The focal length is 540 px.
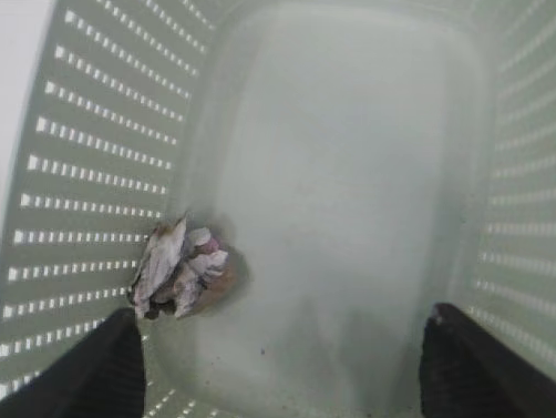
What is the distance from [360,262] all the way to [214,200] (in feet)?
0.227

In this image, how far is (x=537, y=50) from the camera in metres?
0.185

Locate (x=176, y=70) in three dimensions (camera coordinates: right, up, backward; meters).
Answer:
(-0.042, 0.058, -0.227)

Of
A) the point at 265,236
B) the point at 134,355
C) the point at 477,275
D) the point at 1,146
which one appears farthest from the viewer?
the point at 1,146

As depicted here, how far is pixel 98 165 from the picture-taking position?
7.65 inches

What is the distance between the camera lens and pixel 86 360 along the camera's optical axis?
92 millimetres

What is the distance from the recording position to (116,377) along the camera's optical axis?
0.100 m

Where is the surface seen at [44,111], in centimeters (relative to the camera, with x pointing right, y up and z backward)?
(-7.0, 2.9, -16.5)

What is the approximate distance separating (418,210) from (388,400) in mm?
79

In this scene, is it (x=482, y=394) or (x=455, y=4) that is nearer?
(x=482, y=394)

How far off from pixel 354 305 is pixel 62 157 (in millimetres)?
126

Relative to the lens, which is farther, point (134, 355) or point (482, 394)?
point (134, 355)

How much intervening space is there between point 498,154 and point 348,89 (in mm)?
67

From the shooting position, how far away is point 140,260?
0.227 metres

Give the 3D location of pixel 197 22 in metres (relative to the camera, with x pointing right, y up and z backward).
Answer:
(-0.033, 0.078, -0.227)

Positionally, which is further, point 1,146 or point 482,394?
point 1,146

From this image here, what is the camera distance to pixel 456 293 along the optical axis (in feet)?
0.710

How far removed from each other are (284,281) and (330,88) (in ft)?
0.280

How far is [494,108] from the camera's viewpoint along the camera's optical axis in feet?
0.701

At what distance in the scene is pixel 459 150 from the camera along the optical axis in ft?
0.727

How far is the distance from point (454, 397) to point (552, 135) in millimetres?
108

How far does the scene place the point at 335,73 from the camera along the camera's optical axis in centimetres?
23.4

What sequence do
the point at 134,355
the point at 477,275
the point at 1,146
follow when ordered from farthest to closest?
the point at 1,146 > the point at 477,275 > the point at 134,355
